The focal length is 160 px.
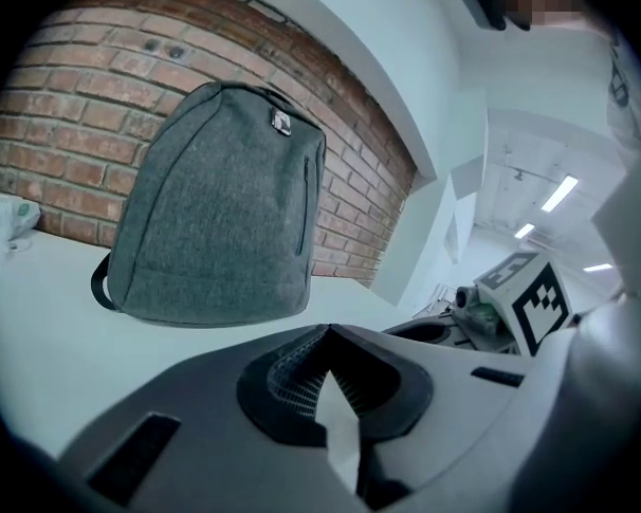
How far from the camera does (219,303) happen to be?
0.546 ft

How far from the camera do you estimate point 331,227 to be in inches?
21.73

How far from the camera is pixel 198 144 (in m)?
0.141

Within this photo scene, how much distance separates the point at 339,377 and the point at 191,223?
182 millimetres

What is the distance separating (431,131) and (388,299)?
849 mm

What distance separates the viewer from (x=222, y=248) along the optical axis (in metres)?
0.155

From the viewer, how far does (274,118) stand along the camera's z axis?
0.225 metres

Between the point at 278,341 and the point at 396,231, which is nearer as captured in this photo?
the point at 278,341

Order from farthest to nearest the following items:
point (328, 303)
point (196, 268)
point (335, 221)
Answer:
point (335, 221)
point (328, 303)
point (196, 268)

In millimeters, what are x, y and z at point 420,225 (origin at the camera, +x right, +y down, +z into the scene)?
(524, -159, 743)

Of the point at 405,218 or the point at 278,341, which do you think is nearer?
the point at 278,341

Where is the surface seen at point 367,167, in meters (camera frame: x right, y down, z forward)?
(0.178, -0.339, 0.542)

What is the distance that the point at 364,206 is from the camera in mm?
616

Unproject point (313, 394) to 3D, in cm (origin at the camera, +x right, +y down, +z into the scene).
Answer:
(-0.5, 8.4, 8.0)

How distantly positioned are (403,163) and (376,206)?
0.297 m

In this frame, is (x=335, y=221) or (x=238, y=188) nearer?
(x=238, y=188)

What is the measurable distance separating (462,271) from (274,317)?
5622 mm

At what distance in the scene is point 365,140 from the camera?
48.3 cm

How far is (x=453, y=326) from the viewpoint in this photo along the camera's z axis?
0.121 m

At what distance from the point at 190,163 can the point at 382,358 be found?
23.5 cm

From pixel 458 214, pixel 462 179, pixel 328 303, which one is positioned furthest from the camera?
pixel 458 214

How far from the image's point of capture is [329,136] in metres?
0.405

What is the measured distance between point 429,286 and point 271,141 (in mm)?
3422
